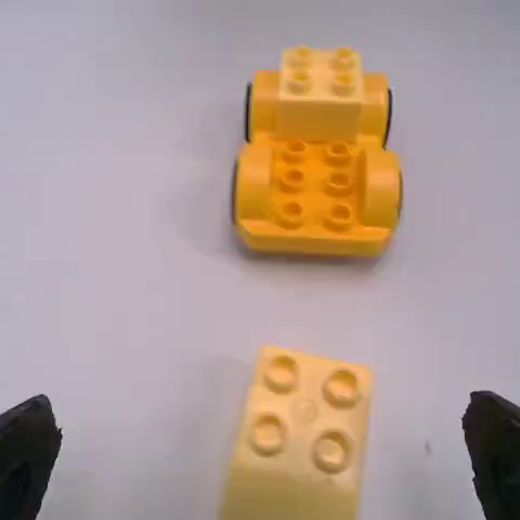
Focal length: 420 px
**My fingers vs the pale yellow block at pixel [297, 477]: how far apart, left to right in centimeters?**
0.8 cm to the right

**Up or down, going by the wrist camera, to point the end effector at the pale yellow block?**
down

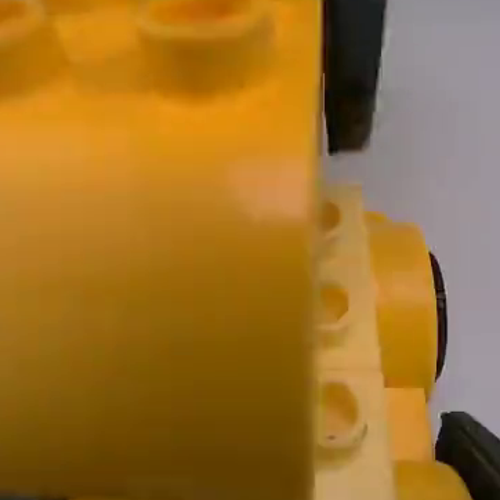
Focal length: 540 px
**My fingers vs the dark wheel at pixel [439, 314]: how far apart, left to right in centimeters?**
2.9 cm to the right

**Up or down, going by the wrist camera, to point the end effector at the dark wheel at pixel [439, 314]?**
up

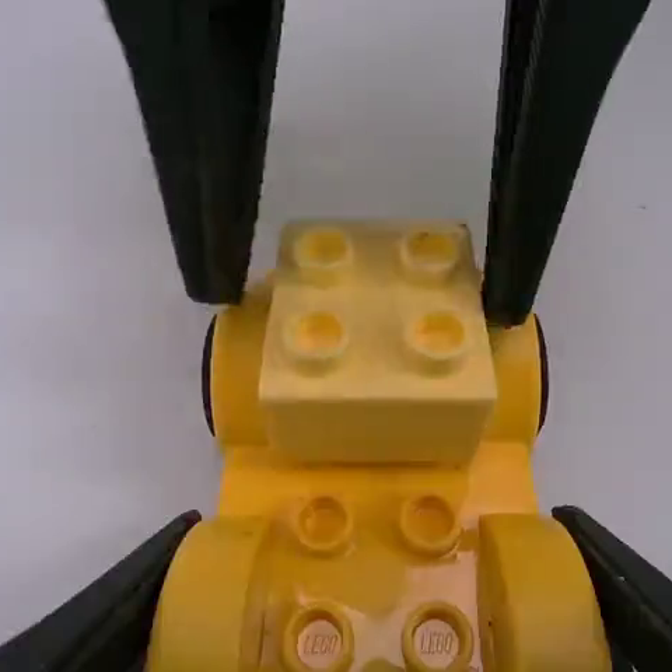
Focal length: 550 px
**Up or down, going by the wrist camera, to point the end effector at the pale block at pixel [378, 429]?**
up

